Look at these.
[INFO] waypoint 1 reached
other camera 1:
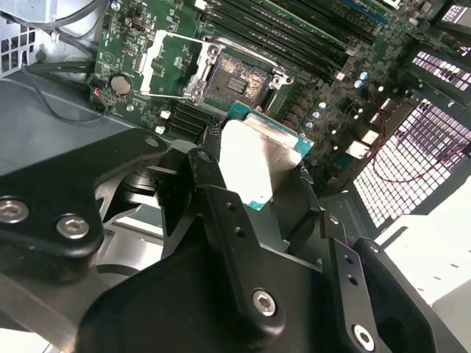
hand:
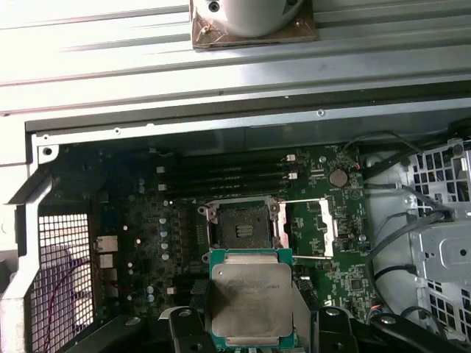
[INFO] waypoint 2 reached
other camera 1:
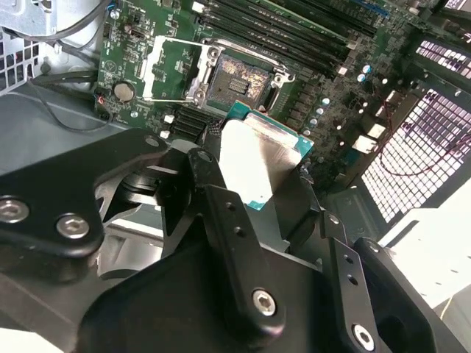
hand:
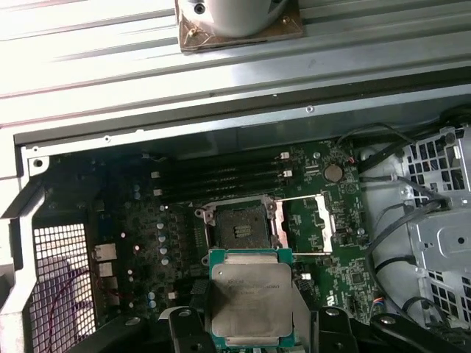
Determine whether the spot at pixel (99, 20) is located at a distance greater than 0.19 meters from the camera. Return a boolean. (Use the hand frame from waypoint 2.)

True

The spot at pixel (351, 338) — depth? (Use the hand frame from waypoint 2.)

0.096 meters from the camera.

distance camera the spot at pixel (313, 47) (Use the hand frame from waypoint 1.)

It's about 0.374 meters away.

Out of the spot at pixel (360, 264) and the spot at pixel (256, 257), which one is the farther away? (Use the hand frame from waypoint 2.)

Farther: the spot at pixel (360, 264)

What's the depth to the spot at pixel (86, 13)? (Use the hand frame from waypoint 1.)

Roughly 0.392 meters.

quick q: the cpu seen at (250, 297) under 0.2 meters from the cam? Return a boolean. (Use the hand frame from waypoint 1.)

True

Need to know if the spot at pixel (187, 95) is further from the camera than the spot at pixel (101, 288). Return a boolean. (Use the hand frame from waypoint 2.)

True

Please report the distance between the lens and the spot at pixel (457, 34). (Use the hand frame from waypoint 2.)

It's 0.365 meters away.

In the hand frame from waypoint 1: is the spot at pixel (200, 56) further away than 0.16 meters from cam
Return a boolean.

True

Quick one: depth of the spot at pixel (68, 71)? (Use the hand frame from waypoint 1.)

Close to 0.383 meters.

